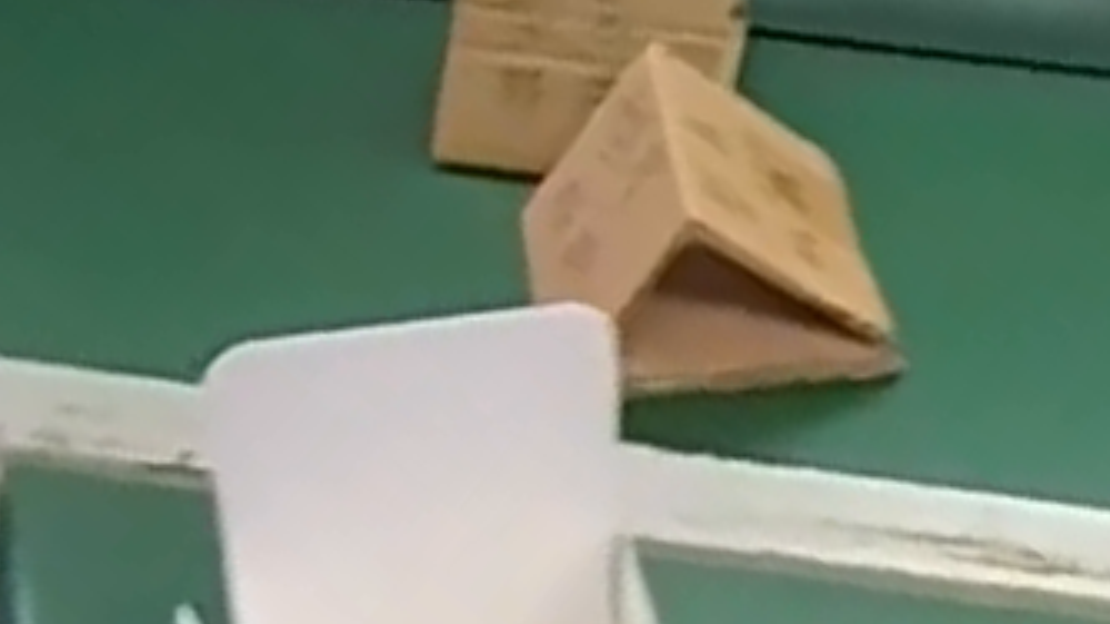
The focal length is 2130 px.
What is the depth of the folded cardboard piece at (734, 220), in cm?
70.4
